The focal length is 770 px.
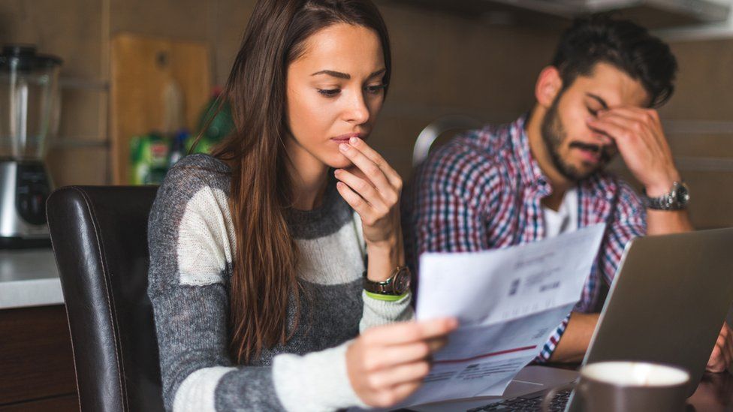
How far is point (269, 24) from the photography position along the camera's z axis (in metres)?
1.07

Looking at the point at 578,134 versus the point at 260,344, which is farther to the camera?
the point at 578,134

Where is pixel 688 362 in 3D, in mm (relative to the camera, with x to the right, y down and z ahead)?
(361, 176, 867)

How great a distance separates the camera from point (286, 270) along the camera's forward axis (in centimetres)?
106

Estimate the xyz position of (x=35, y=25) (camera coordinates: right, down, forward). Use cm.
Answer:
(-81, -44, 189)

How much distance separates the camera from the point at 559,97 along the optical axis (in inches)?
66.6

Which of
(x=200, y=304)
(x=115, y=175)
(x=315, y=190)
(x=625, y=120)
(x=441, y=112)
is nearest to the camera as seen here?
(x=200, y=304)

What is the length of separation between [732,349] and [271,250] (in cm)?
69

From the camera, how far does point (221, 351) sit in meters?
0.88

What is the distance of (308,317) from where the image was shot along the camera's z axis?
1084mm

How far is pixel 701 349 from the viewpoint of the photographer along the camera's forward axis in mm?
886

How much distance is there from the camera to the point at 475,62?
3.15m

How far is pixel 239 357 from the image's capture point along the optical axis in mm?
993

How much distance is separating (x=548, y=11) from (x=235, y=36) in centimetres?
115

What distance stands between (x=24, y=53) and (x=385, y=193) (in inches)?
39.6

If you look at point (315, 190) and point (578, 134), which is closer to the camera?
point (315, 190)

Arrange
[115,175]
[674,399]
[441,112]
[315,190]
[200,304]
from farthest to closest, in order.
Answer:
[441,112], [115,175], [315,190], [200,304], [674,399]

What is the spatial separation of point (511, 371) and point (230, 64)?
1686 millimetres

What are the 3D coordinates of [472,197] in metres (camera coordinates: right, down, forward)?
(0.21, -0.02, 1.51)

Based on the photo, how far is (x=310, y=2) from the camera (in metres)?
1.07

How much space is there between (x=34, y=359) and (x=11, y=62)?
719 mm

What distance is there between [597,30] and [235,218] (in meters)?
1.04

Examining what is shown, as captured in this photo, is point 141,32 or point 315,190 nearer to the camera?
point 315,190
